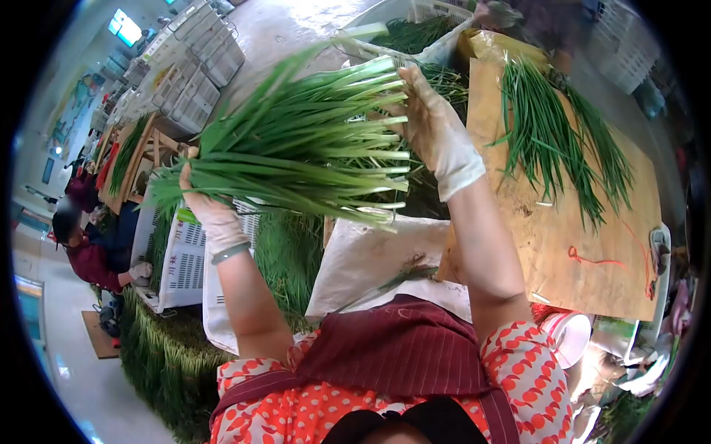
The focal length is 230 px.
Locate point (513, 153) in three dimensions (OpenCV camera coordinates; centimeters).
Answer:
(32.2, -13.9, 37.7)

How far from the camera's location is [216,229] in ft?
0.884

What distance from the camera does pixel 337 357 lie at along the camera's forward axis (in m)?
0.211

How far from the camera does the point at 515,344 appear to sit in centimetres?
15.9

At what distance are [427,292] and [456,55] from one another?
1.267 meters

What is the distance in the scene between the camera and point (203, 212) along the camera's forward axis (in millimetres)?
262

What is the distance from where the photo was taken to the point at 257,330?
27.8cm

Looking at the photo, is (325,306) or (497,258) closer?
(497,258)

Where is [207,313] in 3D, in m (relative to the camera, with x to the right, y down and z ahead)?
(-0.512, 0.316, 0.601)

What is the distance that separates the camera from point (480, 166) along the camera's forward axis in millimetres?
213

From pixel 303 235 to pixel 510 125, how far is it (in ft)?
2.337

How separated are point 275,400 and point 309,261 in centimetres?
61.6

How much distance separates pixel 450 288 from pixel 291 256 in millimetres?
585

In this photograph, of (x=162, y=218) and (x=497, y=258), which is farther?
(x=162, y=218)

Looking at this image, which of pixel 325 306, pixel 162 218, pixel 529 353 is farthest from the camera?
pixel 162 218

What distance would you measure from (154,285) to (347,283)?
3.741ft

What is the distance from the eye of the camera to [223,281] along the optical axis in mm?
273

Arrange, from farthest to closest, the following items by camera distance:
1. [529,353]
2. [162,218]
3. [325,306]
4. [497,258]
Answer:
1. [162,218]
2. [325,306]
3. [497,258]
4. [529,353]

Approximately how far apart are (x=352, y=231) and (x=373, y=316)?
21.9 centimetres

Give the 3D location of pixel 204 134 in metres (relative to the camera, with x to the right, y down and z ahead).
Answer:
(-0.207, -0.117, 0.239)

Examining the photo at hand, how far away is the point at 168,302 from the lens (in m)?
0.686

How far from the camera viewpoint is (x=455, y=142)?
205mm

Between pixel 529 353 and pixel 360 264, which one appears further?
pixel 360 264
